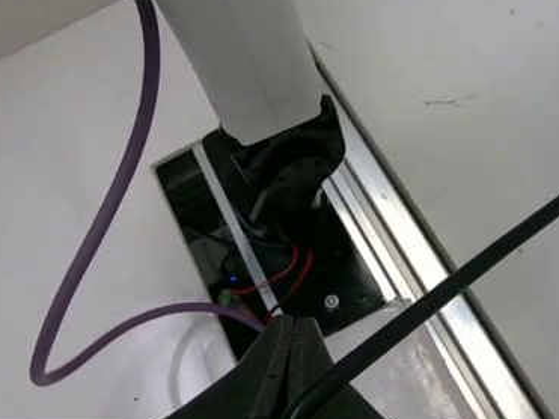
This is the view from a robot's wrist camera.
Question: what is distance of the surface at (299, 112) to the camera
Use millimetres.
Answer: 312 mm

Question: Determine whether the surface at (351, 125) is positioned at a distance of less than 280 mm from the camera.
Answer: no

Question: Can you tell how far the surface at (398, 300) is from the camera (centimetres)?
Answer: 41.4 cm

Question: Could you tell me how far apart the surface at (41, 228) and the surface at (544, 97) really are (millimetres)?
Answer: 428 mm

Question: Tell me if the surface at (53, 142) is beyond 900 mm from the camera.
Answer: no

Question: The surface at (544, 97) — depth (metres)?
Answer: 0.463 m

